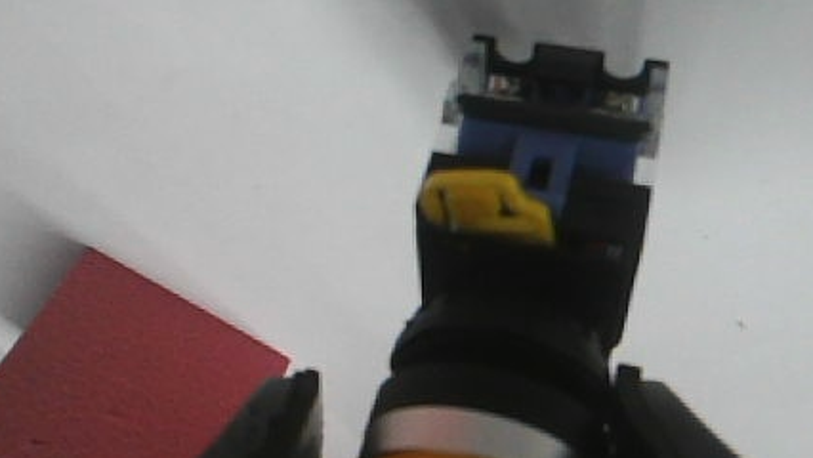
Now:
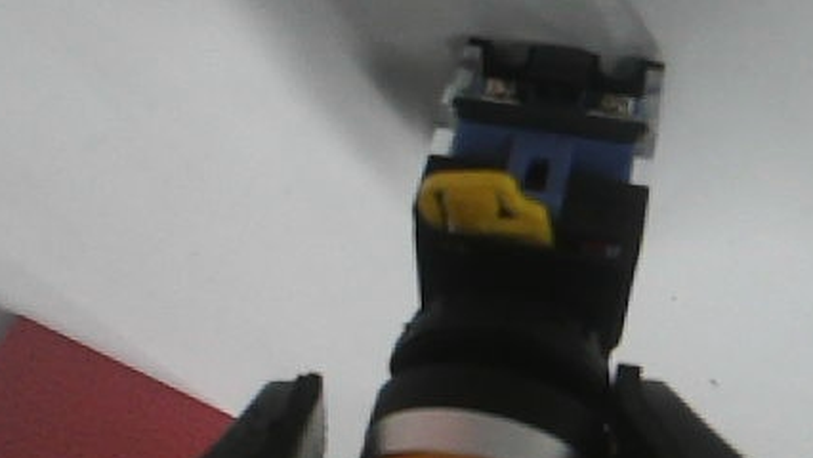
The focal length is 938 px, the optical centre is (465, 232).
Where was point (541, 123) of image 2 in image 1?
moved
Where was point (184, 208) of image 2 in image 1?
[250, 141]
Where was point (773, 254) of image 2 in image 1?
[802, 194]
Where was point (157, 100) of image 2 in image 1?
[234, 33]
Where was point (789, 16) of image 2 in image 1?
out of view
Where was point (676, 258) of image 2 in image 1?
[710, 197]
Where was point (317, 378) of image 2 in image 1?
on the gripper
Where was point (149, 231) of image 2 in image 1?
[216, 164]
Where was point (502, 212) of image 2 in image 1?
moved
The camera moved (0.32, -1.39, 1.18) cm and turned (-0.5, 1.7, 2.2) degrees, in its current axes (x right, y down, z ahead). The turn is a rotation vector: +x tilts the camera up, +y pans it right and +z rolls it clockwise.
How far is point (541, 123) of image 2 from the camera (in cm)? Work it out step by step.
In image 1: it moved, so can't triangulate
Depth by eye ≈ 11.8 cm
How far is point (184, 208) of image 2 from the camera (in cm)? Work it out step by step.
In image 1: (250, 141)
Lens distortion: small
Without the rotation = (250, 141) rotated by (0.5, -1.7, -2.2) degrees = (217, 141)
Parallax in y = 141 - 208 = -67 px
Pixels from centre = 141 - 232 = -91 px
Depth = (focal length * move down - pixels from centre * move ahead) / parallax = (938 * (-1.39) - (-91) * 1.18) / (-67) = (-1303.82 - (-107.38)) / (-67) = -1196.44 / (-67) = 17.9 cm
